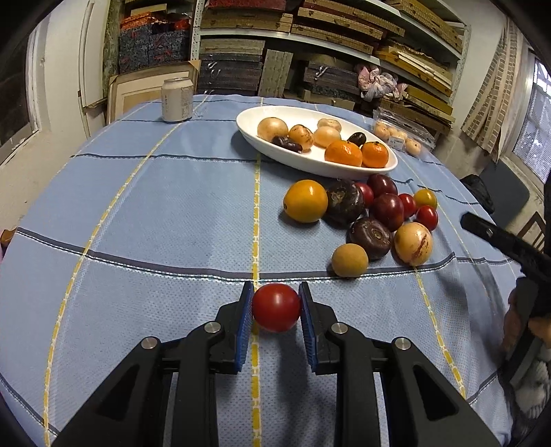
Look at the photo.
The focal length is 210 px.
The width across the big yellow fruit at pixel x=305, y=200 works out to 3.7 centimetres.
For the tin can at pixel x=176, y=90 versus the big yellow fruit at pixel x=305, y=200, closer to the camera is the big yellow fruit.
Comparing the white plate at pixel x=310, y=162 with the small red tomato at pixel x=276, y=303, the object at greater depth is the white plate.
